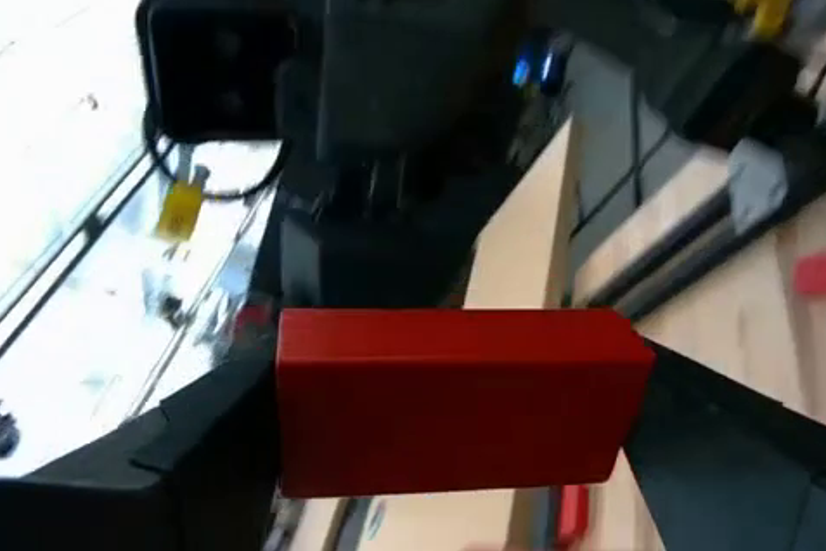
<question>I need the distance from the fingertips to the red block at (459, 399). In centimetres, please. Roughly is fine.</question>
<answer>2</answer>
